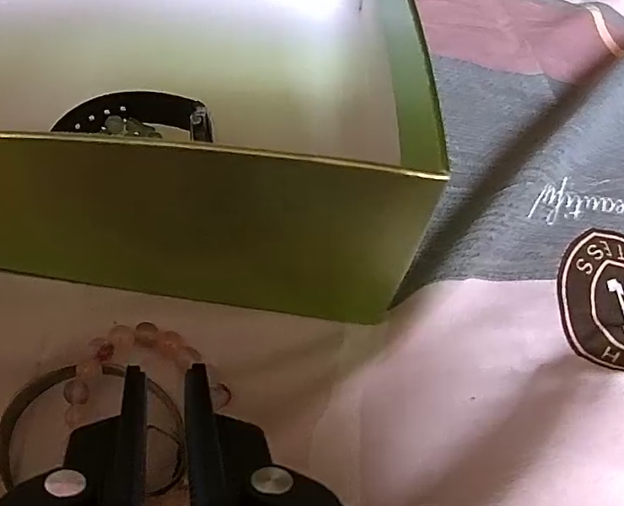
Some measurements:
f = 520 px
The nearer to the camera, of point <446, 261> and point <157, 382>, is point <157, 382>.
Point <26, 164> has a depth from the camera of 12 cm.
Seen from the camera, point <236, 371> lies at a depth of 16 cm.
Point <476, 498> is at a depth of 15 cm.
The z-distance from the camera to point <438, 110> is 13 cm.
A string stretched from point <236, 371> to point <446, 261> would measure 9 cm.
From point <476, 498> to point <157, 382> it is 11 cm.
